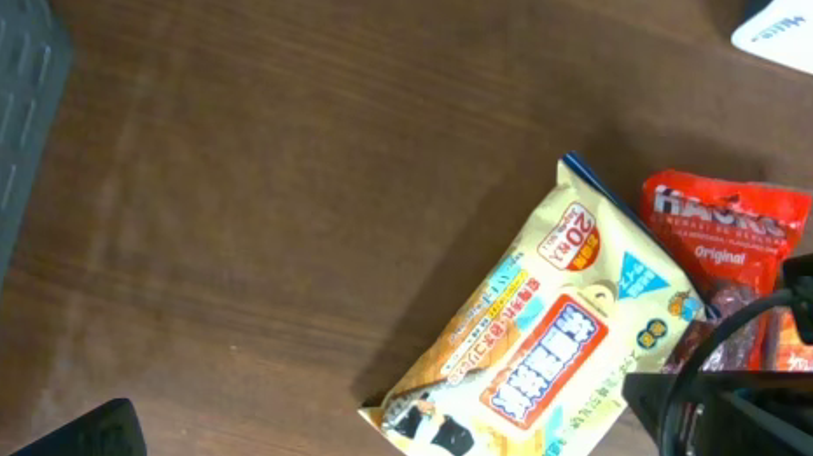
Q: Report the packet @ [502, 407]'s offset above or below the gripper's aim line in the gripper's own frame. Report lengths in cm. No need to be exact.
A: Shift 18 centimetres down.
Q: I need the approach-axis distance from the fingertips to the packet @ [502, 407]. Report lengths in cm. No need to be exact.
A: That'd be 19 centimetres.
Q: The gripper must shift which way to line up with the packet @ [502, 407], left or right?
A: The answer is right.
